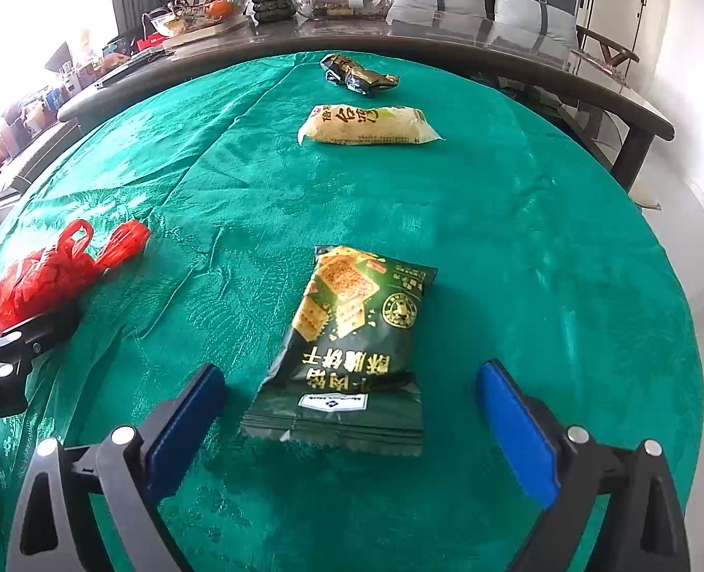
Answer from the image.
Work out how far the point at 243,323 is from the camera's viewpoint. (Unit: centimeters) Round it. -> 12 centimeters
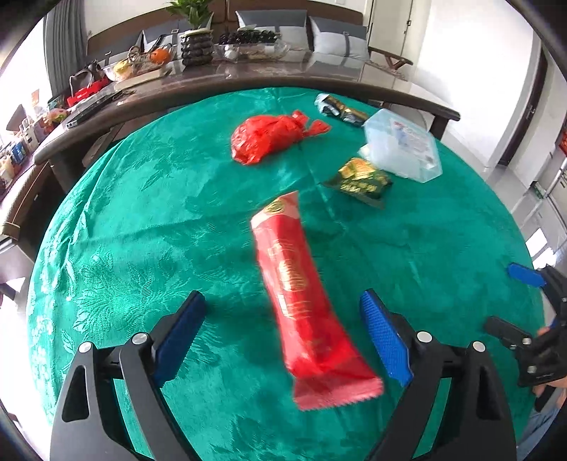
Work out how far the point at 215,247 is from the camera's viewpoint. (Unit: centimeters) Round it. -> 14 centimeters
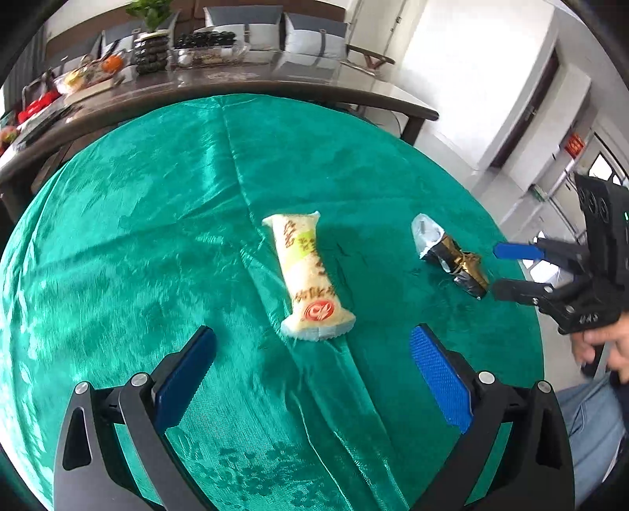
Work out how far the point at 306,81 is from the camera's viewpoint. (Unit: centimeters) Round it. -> 42 centimeters
